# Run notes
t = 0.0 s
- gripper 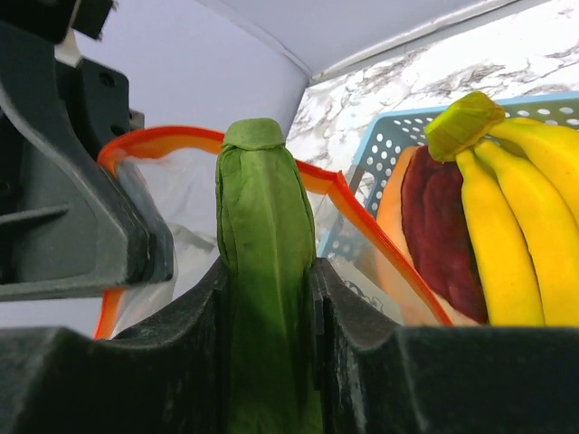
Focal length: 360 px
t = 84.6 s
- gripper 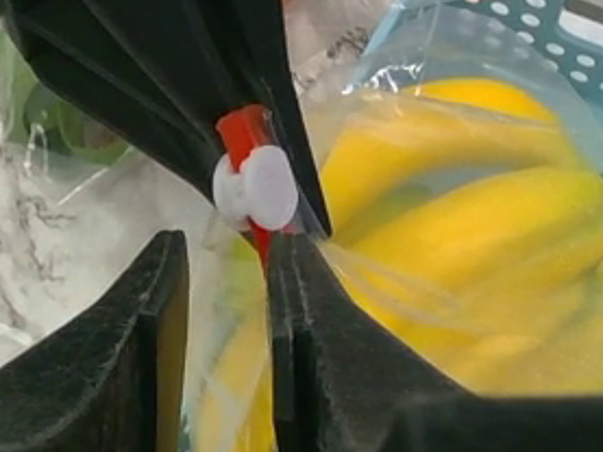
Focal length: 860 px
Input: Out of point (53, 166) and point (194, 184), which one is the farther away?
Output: Point (53, 166) is the farther one.
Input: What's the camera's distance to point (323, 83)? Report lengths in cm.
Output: It's about 44.4 cm away.
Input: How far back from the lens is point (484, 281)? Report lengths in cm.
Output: It's roughly 28.5 cm from the lens.
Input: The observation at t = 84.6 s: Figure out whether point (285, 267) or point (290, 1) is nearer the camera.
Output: The closer one is point (285, 267).
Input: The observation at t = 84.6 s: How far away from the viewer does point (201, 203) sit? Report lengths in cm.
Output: Somewhere near 44.1 cm.
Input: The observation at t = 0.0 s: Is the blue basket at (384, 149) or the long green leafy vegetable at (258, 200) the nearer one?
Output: The long green leafy vegetable, it seems.
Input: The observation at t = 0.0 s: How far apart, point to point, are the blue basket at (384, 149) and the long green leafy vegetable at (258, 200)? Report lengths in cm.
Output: That's roughly 32.4 cm.
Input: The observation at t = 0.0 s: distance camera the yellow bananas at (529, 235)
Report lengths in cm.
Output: Its depth is about 25.6 cm.
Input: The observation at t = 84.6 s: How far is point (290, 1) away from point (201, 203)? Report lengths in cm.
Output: Around 11.5 cm.
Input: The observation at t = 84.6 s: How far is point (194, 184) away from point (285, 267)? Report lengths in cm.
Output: About 7.3 cm, straight-line.
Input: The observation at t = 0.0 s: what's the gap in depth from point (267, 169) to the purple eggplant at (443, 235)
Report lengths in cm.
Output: That's about 17.8 cm.
